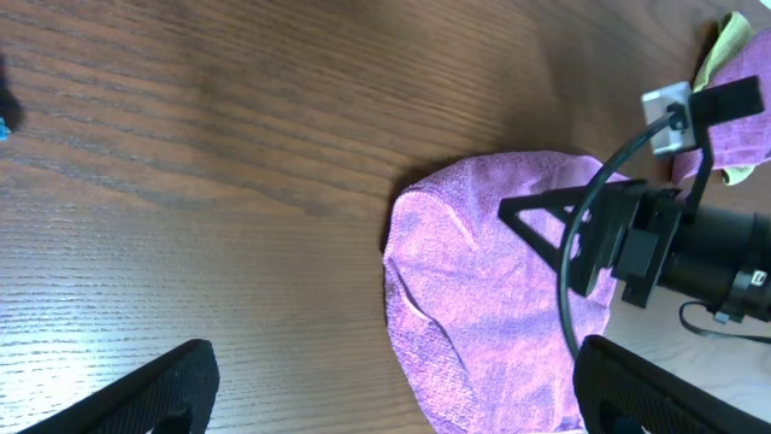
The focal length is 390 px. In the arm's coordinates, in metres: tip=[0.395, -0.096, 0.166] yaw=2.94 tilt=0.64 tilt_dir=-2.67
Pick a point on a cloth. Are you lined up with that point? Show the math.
Cloth: at (480, 349)
Spot straight below the gripper: (246, 251)
Error right in the picture ~ 0.186 m
Error up in the picture ~ -0.095 m
Picture right, in the arm's axes = (cos(yaw), sin(yaw)) = (cos(2.94), sin(2.94)) = (-0.980, 0.200)
Picture up, in the arm's axes = (-sin(yaw), cos(yaw)) = (-0.200, -0.980)
Move = error right * picture right + error up * picture up = 0.186 * (-0.980, 0.200) + (-0.095) * (-0.200, -0.980) = (-0.163, 0.130) m
Target = tip + move = (0.395, -0.096) + (-0.163, 0.130) = (0.232, 0.034) m
Length of the move = sqrt((-0.163)**2 + 0.130**2) = 0.208 m
Lined up (within 0.02 m)? 0.208 >= 0.02, so no
